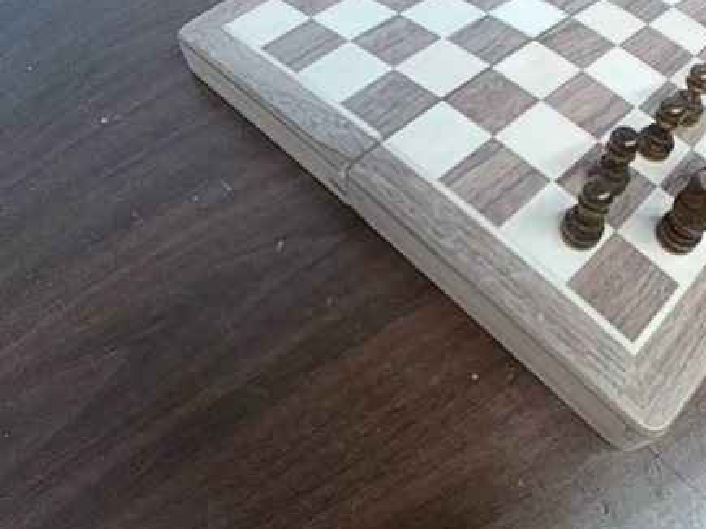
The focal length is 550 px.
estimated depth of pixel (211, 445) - 184 millimetres
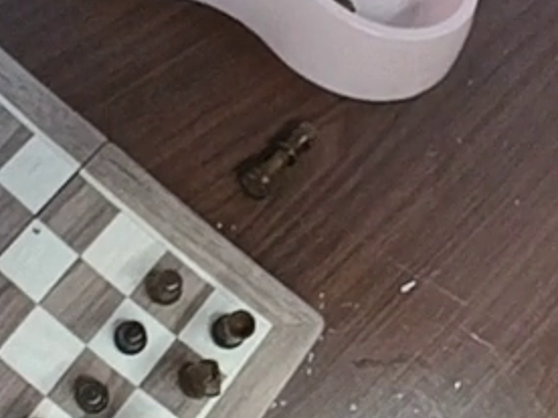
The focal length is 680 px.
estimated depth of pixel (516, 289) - 403 millimetres
